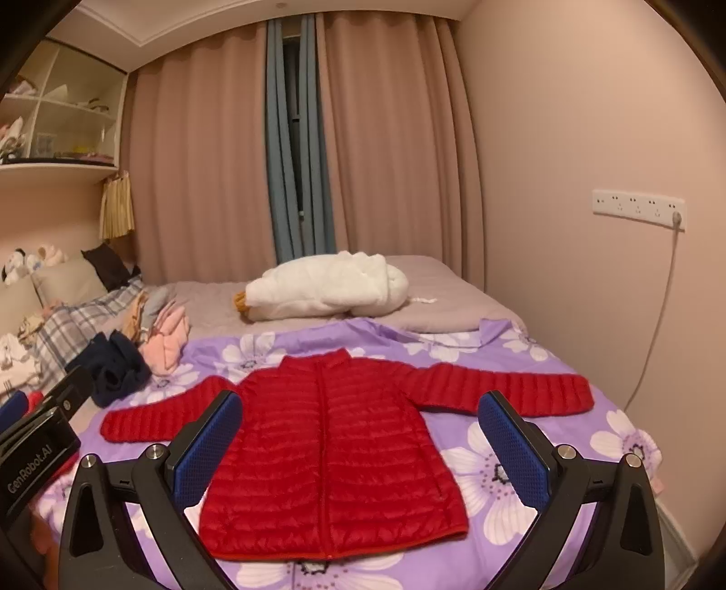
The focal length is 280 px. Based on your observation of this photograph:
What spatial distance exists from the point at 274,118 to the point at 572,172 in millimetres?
1525

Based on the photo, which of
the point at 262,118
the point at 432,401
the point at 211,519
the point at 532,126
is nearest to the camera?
the point at 211,519

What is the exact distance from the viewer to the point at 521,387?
0.452m

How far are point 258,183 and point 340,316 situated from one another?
1.033m

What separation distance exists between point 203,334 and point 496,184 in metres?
1.542

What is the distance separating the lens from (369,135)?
132.2 centimetres

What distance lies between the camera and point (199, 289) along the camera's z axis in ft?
4.267

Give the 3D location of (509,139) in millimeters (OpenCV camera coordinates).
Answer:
(731, -857, 1046)

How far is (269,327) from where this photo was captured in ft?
2.617

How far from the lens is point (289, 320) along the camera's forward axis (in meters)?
0.823

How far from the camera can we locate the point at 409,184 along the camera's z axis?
141.6cm

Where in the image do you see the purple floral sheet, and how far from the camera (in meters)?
(484,483), 0.287 meters

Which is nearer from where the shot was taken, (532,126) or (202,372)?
(202,372)

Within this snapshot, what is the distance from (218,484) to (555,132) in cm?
139.4

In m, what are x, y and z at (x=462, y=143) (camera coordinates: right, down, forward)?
(0.594, -0.999, 1.357)

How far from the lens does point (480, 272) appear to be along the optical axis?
1.587 m

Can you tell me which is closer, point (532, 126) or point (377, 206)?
point (532, 126)

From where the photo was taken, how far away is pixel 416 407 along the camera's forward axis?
47.1cm
